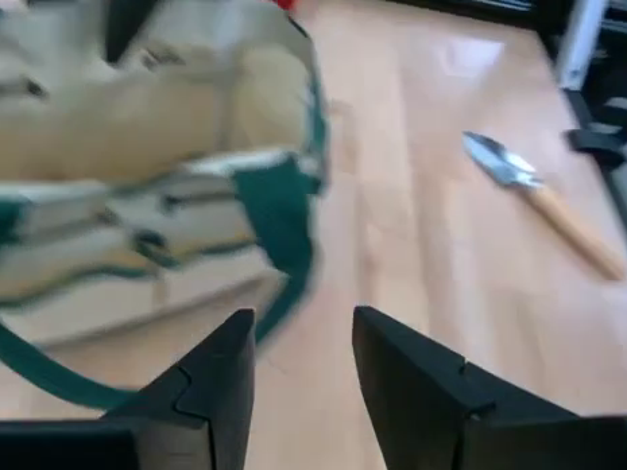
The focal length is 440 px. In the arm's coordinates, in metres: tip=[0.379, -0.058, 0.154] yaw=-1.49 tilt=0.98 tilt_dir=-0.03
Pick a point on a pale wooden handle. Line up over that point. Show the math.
Pale wooden handle: at (542, 197)
Spot straight below the gripper: (230, 449)
Error right in the picture ≈ 0.257 m
Error up in the picture ≈ 0.202 m
Picture right, in the arm's axes = (cos(yaw), sin(yaw)) = (cos(-1.49), sin(-1.49)) = (0.081, -0.997)
Picture up, in the arm's axes = (-sin(yaw), cos(yaw)) = (0.997, 0.081)
Move = error right * picture right + error up * picture up = 0.257 * (0.081, -0.997) + 0.202 * (0.997, 0.081) = (0.222, -0.240) m
New position = tip + move = (0.379, -0.058) + (0.222, -0.240) = (0.601, -0.298) m
Distance to move = sqrt(0.222^2 + (-0.240)^2) = 0.327 m
Lined up to begin with (within 0.02 m)? 0.327 >= 0.02, so no
